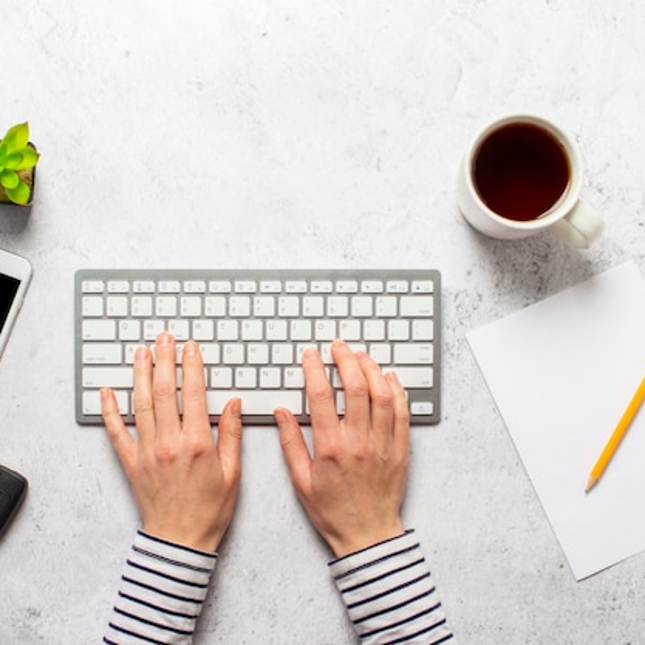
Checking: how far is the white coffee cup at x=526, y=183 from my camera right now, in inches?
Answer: 36.3
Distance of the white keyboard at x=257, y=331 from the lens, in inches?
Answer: 37.6
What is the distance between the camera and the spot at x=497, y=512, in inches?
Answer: 38.1
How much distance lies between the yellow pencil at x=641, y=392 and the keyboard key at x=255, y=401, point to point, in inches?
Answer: 11.9
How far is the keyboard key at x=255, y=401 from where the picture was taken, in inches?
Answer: 37.7
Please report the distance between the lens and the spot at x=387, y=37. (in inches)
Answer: 38.1
